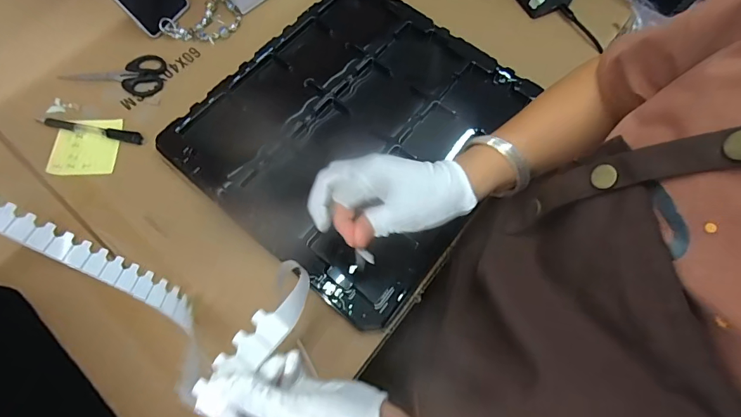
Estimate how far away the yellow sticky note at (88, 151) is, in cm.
51.5
